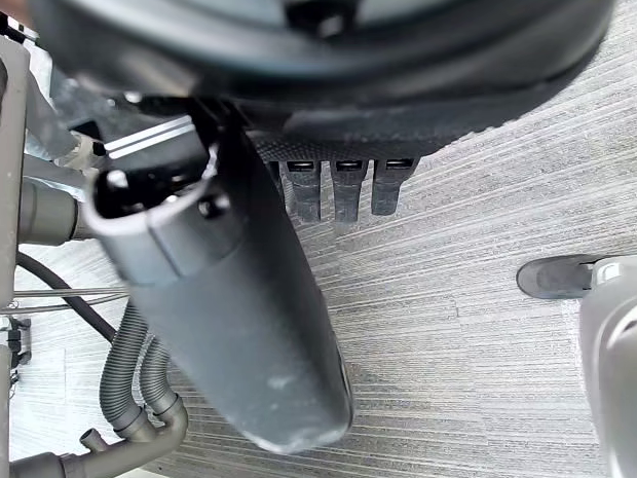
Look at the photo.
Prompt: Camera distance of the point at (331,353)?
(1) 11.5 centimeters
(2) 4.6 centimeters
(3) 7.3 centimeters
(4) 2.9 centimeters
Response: 3

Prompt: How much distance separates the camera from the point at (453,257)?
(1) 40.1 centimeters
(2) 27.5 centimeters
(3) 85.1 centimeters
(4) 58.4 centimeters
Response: 4

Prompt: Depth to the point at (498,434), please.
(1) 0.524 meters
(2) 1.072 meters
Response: 1

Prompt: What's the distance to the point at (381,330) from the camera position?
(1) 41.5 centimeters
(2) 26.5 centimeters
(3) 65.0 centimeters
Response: 3

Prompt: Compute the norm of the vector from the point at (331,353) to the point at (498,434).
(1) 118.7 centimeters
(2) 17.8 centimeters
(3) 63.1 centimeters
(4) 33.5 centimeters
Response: 3

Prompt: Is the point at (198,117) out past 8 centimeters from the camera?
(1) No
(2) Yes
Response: 1

